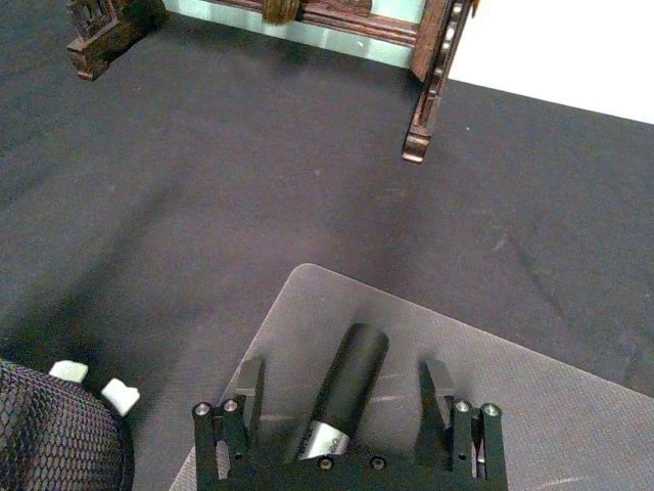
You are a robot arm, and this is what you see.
closer to camera (pixel x=257, y=43 vs pixel x=175, y=122) ... Pixel x=175, y=122.
pixel x=480, y=305 depth (from camera) ... 20.5 cm.
pixel x=111, y=300 vs pixel x=115, y=56 farther ... Pixel x=115, y=56.
direct distance pixel x=48, y=112–pixel x=111, y=300 ... 17.1 cm.
